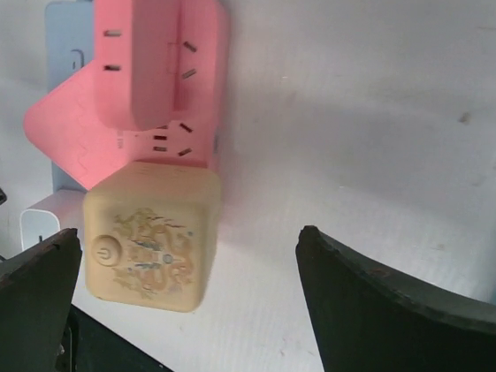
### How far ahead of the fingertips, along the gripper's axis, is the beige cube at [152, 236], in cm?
About 0.9 cm, forward only.

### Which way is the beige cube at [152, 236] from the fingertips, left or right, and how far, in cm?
Should be 1.6 cm left.

